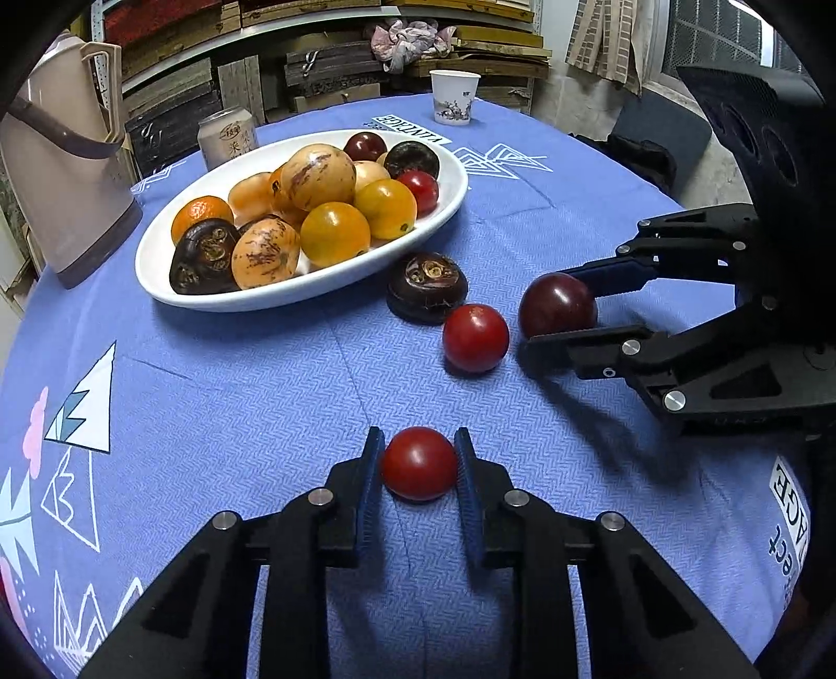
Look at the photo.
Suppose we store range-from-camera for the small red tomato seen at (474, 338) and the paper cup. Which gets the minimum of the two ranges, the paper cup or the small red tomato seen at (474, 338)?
the small red tomato
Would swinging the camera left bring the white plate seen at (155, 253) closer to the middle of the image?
yes
